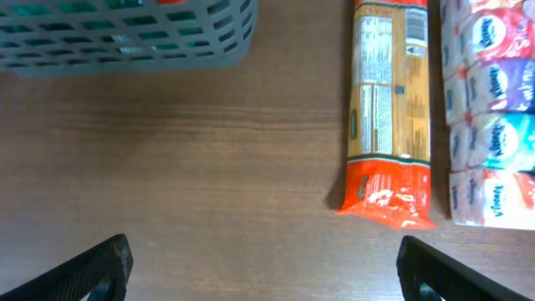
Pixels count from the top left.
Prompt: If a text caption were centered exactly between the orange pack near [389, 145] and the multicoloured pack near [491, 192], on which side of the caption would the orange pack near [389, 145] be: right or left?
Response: Left

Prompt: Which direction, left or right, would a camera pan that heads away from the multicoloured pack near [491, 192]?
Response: Left

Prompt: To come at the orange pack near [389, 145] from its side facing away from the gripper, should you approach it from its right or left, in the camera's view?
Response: Right

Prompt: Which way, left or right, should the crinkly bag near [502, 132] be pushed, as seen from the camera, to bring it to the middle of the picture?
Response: Left

